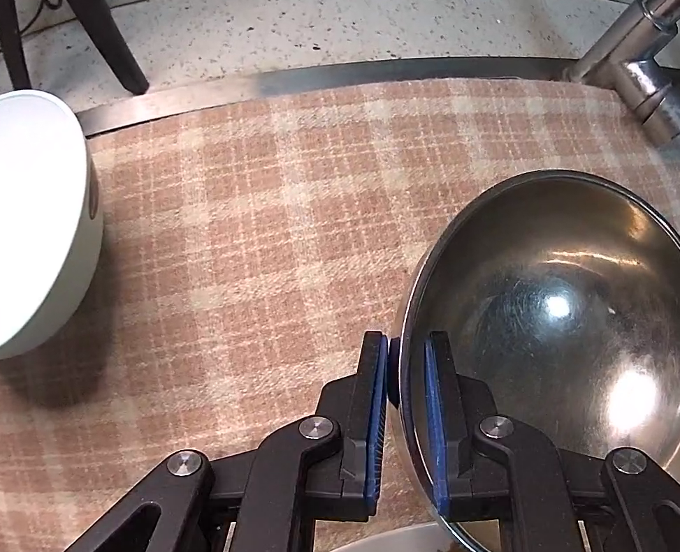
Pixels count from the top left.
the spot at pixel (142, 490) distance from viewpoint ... 6.6 centimeters
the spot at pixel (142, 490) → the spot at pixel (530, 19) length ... 38.7 centimeters
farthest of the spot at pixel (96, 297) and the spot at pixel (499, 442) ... The spot at pixel (96, 297)
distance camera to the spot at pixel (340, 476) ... 7.5 centimeters
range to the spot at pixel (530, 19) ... 28.7 centimeters
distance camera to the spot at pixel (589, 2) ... 30.8 centimeters
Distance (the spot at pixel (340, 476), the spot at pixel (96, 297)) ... 15.1 centimeters
